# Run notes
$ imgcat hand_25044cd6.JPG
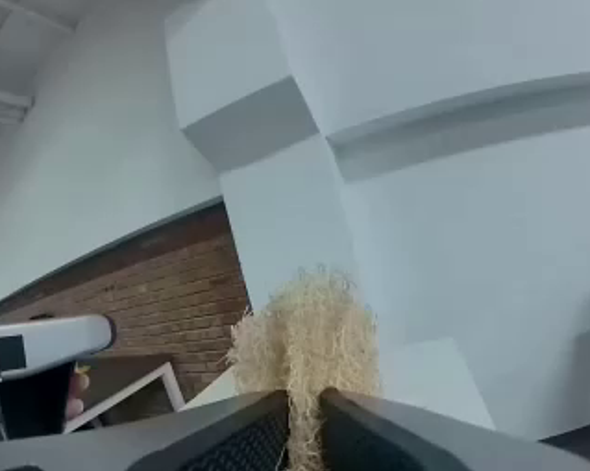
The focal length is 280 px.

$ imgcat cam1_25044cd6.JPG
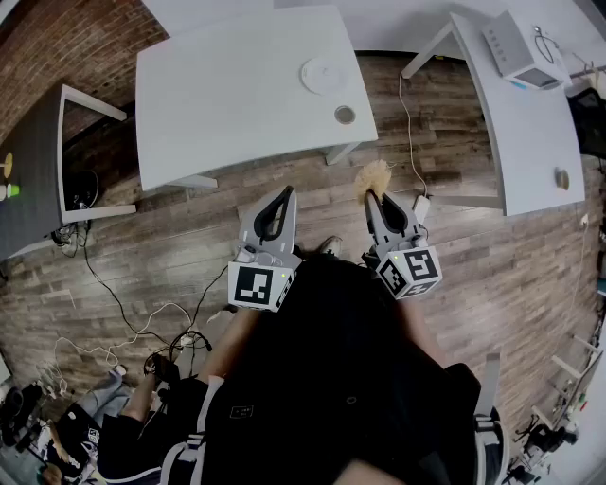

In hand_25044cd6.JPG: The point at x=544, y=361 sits 71 cm from the camera.
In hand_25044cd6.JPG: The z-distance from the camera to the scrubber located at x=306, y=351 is 10 cm.
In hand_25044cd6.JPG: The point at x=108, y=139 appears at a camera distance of 113 cm.
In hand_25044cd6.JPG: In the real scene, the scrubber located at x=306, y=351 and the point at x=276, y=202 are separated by 77 cm, point to point.
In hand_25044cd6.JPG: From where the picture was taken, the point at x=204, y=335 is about 118 cm away.
